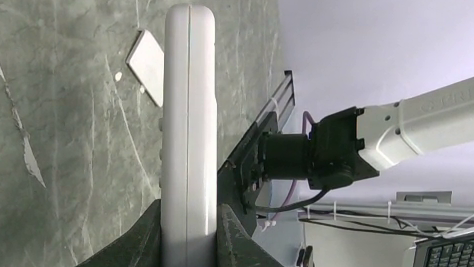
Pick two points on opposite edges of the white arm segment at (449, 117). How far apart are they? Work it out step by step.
Physical size ≈ 5.9 cm
Edges: (440, 89), (458, 144)
Apparent size = sqrt((458 - 440)^2 + (144 - 89)^2) = 58 px
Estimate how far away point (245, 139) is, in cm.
49.3
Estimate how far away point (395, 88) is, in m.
0.72
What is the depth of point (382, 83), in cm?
72.1
